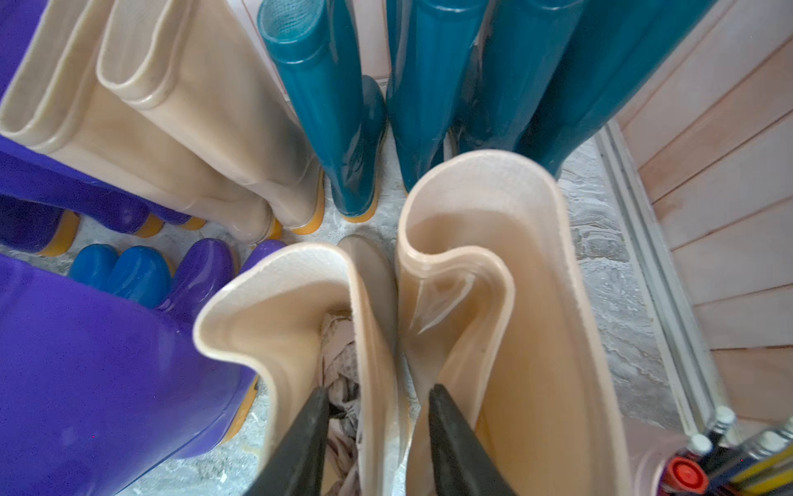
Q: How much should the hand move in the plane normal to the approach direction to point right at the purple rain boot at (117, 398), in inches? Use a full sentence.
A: In the gripper frame, pointing the fingers straight at the purple rain boot at (117, 398) calls for a shift of 7.3 inches to the left and 3.4 inches down.
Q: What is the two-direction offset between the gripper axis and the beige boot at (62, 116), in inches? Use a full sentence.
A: The in-plane displacement from the gripper axis to the beige boot at (62, 116) amounts to 8.1 inches to the left and 3.0 inches up.
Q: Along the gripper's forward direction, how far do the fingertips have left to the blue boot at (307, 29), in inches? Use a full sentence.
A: Along the tool axis, the blue boot at (307, 29) sits beyond the tool tip by 5.1 inches.
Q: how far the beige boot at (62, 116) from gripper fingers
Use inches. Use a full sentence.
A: The beige boot at (62, 116) is located 10.0 inches from the end effector's fingertips.
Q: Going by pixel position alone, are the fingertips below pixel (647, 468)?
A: No.
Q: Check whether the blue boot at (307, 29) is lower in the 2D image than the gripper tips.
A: No.
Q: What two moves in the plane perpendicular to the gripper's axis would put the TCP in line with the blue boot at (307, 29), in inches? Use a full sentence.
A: The alignment correction needed for the blue boot at (307, 29) in the gripper's own frame is 1.7 inches to the left and 4.7 inches up.
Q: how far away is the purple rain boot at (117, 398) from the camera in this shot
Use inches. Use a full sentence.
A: The purple rain boot at (117, 398) sits 7.6 inches from the camera.
